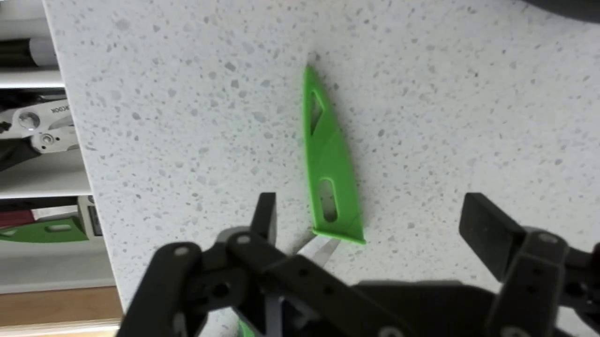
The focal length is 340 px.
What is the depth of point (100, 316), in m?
0.30
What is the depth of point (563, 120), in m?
0.19
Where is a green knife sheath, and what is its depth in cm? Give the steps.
Position in the image: (334, 157)
Opposite edges: (319, 77), (339, 239)
Apparent size = sqrt((339 - 319)**2 + (239 - 77)**2) = 163 px
Real size ~ 8.9 cm
Distance from the camera = focal length * real size / apparent size = 340 * 8.9 / 163 = 18.6 cm
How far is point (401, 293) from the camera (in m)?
0.09
